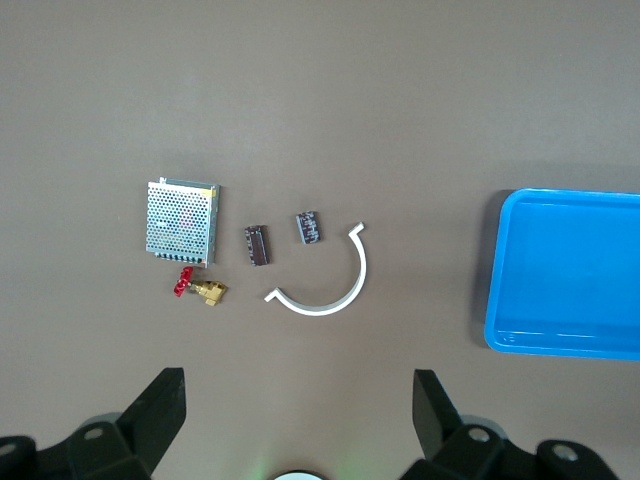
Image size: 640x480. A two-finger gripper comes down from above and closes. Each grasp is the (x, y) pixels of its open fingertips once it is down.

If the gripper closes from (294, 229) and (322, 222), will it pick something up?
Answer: Yes

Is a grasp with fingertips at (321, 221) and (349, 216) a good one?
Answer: No

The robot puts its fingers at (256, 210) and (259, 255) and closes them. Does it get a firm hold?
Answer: No

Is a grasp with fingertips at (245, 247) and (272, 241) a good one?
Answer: Yes

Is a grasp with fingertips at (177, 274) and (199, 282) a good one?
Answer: Yes

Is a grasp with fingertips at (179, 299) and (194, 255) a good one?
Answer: No

